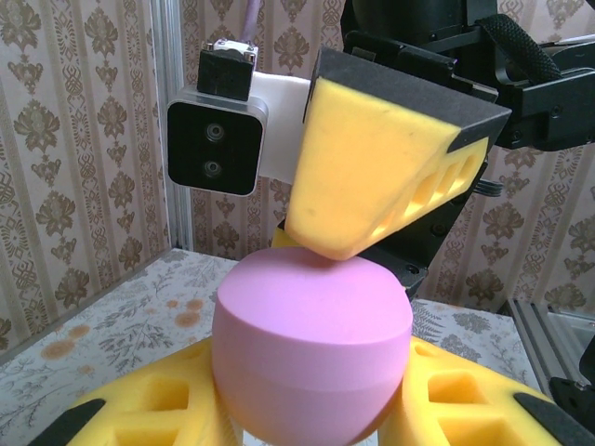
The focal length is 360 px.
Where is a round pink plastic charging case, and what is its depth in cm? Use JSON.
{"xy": [312, 329], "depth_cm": 5.8}
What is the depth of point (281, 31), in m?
0.662
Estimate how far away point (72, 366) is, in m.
0.486
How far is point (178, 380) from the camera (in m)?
0.069
